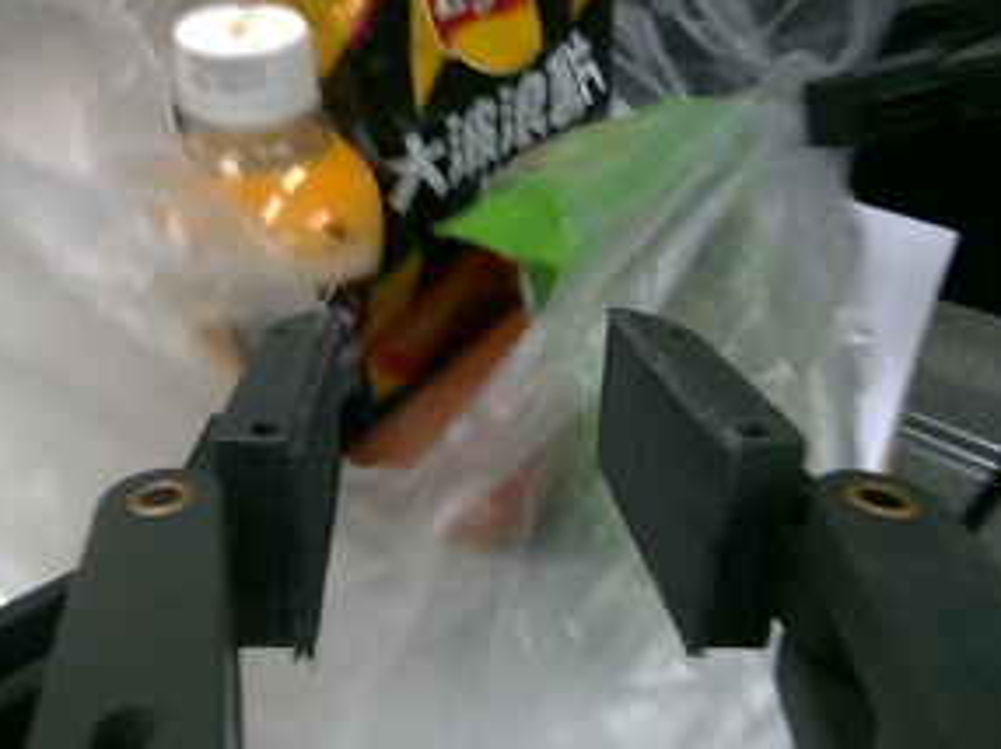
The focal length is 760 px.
Measured across, the bottle cap comes to 1.2in.
In camera coordinates, the bottle cap has a depth of 6.3in.
